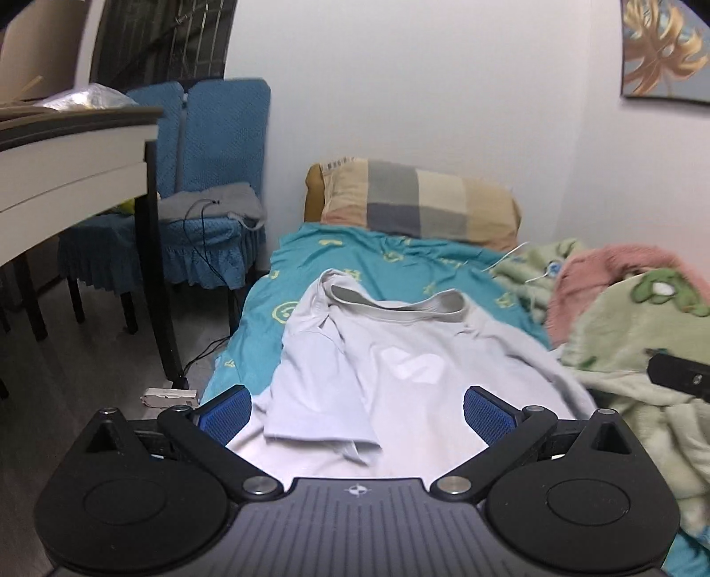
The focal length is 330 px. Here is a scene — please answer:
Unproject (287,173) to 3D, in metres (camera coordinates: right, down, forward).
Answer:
(-0.292, -0.570, 1.270)

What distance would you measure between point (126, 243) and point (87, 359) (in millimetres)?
455

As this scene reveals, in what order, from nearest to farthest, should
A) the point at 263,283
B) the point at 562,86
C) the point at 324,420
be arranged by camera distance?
1. the point at 324,420
2. the point at 263,283
3. the point at 562,86

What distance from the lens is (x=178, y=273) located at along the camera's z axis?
1.002 m

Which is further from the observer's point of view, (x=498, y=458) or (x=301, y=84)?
(x=301, y=84)

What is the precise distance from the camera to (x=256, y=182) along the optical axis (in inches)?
49.16

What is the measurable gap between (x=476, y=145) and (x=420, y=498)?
1.433 meters

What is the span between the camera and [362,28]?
96.0 centimetres

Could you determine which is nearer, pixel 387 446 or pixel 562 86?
pixel 387 446

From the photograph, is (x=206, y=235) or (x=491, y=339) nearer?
(x=491, y=339)

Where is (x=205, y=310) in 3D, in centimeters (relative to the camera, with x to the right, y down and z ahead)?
(-62.4, -0.3, 125.8)

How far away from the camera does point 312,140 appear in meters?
1.205

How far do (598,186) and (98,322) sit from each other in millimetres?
2133

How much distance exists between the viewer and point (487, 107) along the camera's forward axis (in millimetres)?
1112

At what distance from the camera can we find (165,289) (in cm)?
78.7

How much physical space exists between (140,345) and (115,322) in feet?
0.719

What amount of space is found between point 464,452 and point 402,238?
2.416 feet

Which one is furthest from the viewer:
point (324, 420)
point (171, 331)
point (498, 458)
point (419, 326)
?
point (171, 331)

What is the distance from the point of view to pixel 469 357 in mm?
489

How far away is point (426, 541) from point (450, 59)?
4.853 feet

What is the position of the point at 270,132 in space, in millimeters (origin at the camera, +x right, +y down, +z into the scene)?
(-363, -736, 1188)

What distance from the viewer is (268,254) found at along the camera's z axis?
142.8 cm

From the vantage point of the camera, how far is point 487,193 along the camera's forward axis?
1112mm
